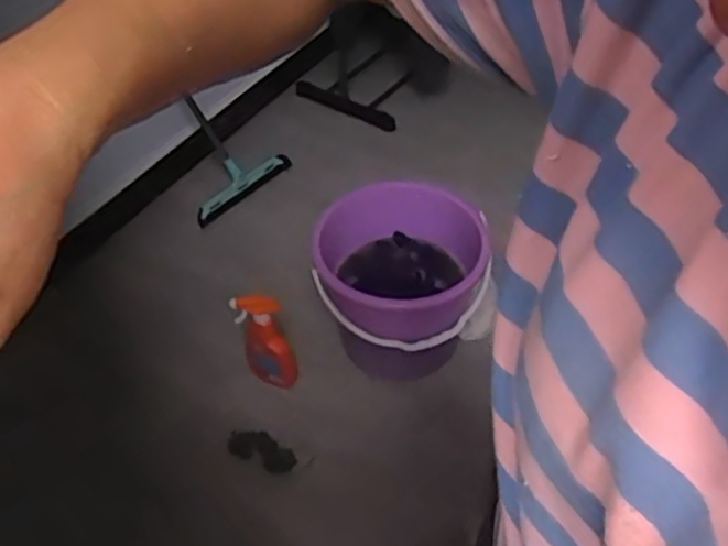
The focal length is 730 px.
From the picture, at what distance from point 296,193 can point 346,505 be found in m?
0.82

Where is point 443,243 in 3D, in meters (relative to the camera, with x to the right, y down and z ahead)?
(0.151, -0.055, 1.377)

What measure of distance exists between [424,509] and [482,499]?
109mm

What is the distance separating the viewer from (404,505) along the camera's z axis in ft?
4.40

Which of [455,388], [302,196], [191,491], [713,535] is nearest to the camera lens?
[713,535]

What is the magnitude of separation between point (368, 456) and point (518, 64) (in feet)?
3.88

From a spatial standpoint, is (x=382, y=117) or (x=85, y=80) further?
(x=382, y=117)

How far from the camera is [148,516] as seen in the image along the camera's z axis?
126.6cm

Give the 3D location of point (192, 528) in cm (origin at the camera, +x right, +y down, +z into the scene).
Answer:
(-29.4, 44.0, 126.7)

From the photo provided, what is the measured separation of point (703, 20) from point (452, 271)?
1.28 meters

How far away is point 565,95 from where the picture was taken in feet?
0.80

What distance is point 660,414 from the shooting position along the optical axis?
0.20m

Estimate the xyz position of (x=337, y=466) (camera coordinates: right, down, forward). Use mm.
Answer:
(-49, 364, 1373)

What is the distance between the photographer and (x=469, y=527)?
1302 millimetres

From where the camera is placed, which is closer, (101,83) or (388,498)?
(101,83)

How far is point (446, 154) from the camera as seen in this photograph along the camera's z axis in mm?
1946

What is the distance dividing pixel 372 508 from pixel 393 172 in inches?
38.31

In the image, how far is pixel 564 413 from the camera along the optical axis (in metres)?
0.24

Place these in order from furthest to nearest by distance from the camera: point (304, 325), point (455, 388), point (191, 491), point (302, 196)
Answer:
point (302, 196) > point (304, 325) > point (455, 388) > point (191, 491)

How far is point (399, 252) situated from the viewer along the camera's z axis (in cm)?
154.2

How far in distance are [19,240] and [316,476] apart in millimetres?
1228

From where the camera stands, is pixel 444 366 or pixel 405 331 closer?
pixel 405 331

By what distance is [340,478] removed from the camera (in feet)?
4.47
